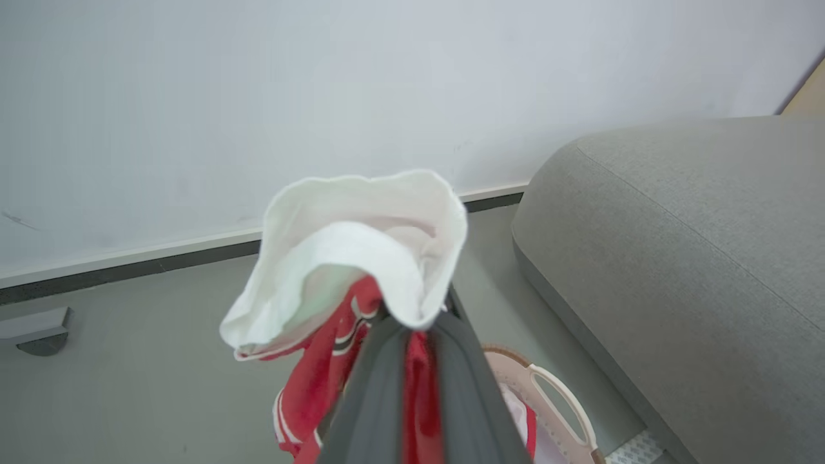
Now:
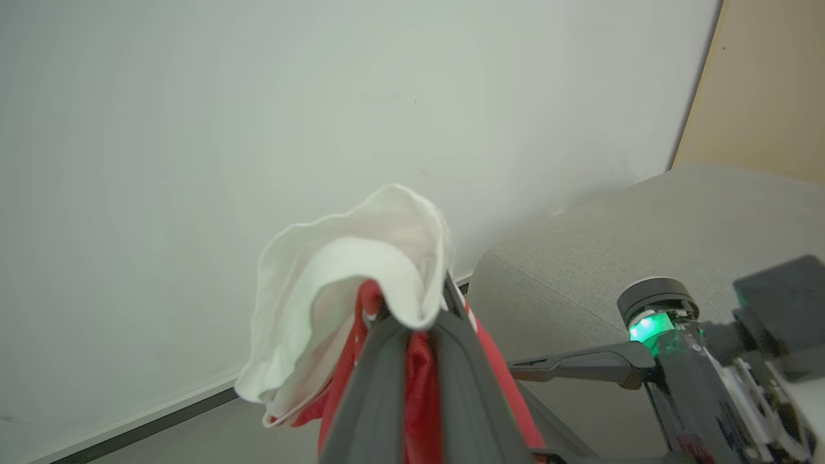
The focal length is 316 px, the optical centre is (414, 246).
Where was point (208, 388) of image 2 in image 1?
[228, 235]
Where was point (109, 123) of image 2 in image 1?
out of view
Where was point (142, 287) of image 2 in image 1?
[161, 98]
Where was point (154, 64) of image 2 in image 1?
out of view
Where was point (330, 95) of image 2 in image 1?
out of view
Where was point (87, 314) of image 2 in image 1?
[98, 119]
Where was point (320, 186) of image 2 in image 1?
[383, 15]
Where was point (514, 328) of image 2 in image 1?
[577, 236]
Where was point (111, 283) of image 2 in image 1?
[126, 84]
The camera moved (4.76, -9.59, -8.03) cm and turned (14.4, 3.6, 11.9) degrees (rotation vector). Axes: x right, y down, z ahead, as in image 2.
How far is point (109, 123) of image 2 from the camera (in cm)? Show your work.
Same point in image 1: out of view, so can't triangulate
Estimated depth ≈ 44.3 cm
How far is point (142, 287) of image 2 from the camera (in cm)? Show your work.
Same point in image 1: (161, 98)
Lens distortion: too large to triangulate
Estimated depth ≈ 55.0 cm
